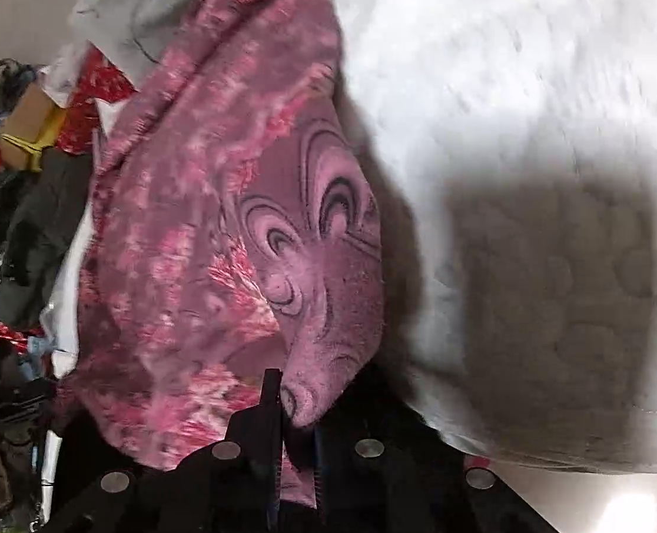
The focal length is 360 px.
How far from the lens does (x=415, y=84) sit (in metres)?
0.114

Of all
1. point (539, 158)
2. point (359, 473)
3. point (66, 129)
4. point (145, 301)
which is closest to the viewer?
point (359, 473)

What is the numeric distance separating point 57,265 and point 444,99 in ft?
2.904

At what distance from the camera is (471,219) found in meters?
0.103

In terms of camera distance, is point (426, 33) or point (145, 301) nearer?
point (426, 33)

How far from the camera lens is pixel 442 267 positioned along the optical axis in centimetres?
11.2

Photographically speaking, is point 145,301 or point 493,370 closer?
point 493,370

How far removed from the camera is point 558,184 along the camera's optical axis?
82 mm

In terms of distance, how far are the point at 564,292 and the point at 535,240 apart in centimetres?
1.6

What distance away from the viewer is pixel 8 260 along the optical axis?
609 millimetres

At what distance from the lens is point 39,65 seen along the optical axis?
832 millimetres

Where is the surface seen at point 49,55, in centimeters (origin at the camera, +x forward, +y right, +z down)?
(80.3, -92.8, -75.9)

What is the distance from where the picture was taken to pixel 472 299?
105 millimetres

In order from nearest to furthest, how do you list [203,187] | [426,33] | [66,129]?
[426,33] < [203,187] < [66,129]

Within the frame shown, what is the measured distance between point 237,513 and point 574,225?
10.5cm

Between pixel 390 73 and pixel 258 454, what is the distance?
0.131m

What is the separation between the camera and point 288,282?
0.416 feet

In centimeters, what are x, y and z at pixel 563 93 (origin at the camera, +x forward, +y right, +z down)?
(7.9, 6.9, -5.0)

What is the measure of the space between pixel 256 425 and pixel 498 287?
0.257 ft

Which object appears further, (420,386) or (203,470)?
(420,386)

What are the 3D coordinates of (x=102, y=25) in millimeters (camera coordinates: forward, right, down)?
(447, -387, -447)

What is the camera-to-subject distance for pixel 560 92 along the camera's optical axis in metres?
0.080

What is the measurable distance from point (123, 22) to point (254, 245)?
23.61 inches
